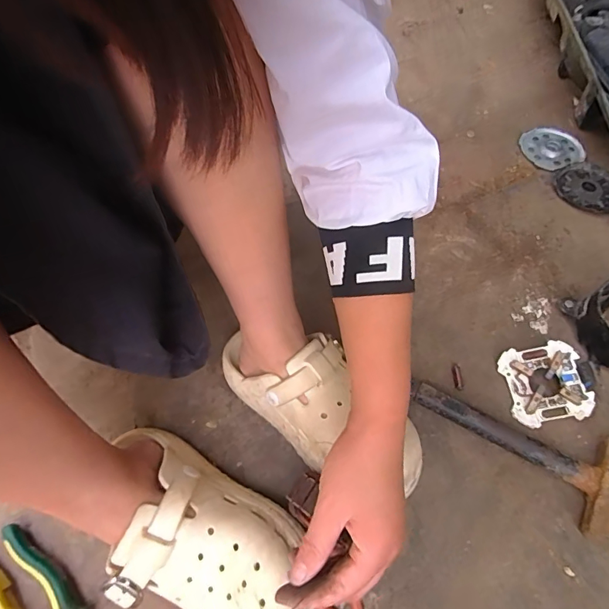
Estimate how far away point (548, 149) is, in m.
0.738
